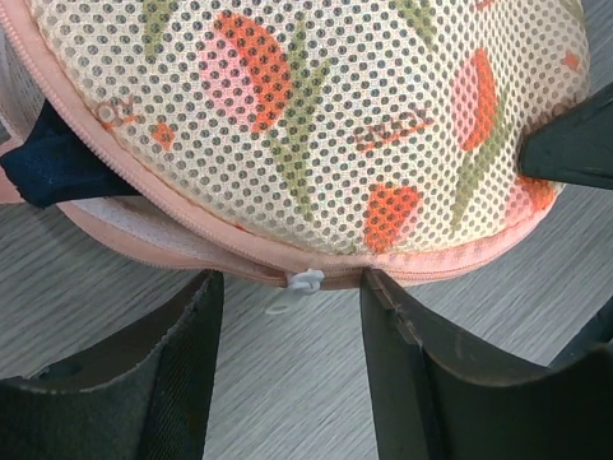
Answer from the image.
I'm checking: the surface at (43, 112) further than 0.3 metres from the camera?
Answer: No.
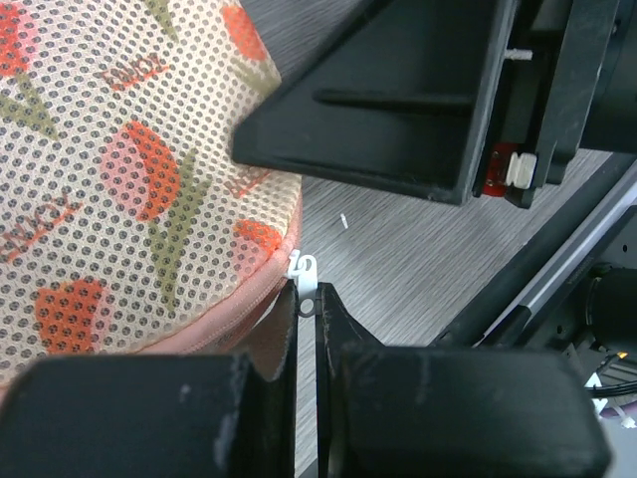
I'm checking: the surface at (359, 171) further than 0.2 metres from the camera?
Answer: No.
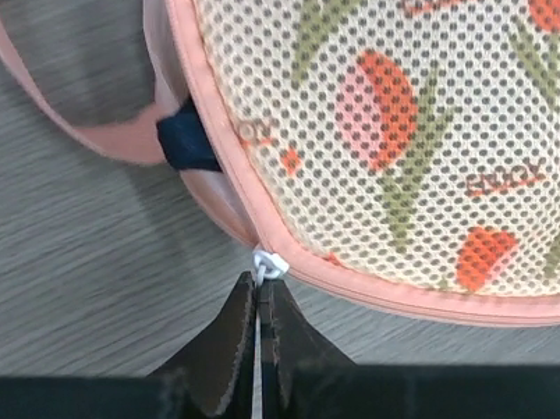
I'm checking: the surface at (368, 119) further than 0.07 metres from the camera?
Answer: Yes.
